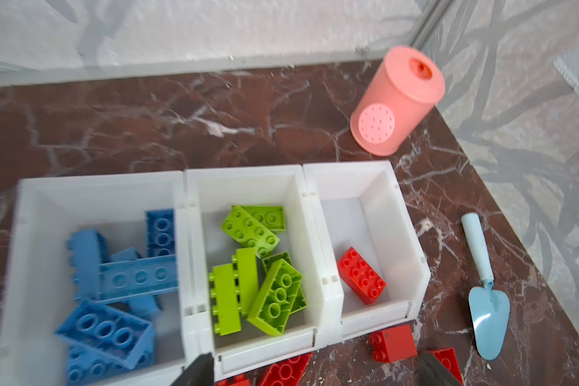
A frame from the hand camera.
In a straight line, is the glossy studded lime lego at pixel (241, 226) more than 16cm from where the gripper's fingertips are?
Yes
Versus the red plastic lego brick at pixel (367, 283), is the glossy studded lime lego at pixel (241, 226) further right or further left in the image?
Left
